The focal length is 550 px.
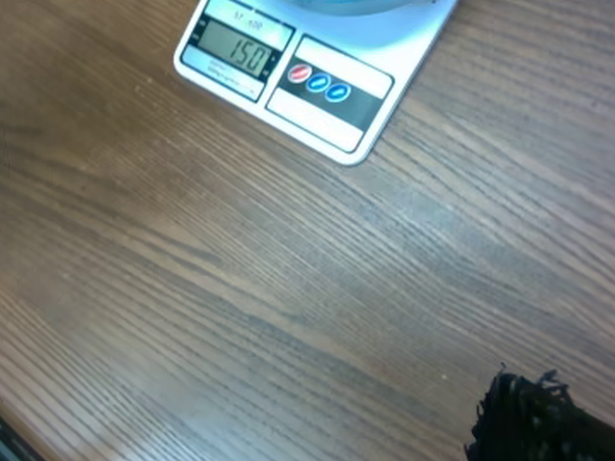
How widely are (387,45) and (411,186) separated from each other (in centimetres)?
9.1

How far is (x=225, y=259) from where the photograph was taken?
1.265 ft

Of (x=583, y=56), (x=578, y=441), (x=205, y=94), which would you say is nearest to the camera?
(x=578, y=441)

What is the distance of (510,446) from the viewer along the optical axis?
99mm

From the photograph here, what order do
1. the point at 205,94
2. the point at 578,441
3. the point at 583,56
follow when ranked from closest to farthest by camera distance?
the point at 578,441
the point at 583,56
the point at 205,94

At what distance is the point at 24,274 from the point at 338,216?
24.8cm

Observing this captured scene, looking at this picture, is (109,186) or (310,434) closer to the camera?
(310,434)

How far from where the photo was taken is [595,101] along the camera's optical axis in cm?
35.6

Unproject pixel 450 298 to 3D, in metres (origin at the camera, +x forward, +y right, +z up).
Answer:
(0.364, 0.086, -0.041)

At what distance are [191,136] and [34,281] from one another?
16.9 cm

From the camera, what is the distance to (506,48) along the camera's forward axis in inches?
14.34

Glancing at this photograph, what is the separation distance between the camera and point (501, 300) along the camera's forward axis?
36.0 centimetres

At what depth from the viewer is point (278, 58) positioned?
0.365 metres

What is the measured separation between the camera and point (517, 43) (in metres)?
0.364

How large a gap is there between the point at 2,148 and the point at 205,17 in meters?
0.201

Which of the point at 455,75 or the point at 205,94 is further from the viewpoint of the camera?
the point at 205,94

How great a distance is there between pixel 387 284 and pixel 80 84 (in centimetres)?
27.4

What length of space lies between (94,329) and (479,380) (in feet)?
0.865

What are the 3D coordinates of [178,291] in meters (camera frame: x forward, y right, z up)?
(0.390, -0.093, -0.044)

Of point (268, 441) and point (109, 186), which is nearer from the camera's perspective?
point (268, 441)

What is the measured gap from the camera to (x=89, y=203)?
0.403 m

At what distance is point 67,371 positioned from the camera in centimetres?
40.0

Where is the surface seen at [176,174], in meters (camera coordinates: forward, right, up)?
(0.393, -0.096, 0.041)
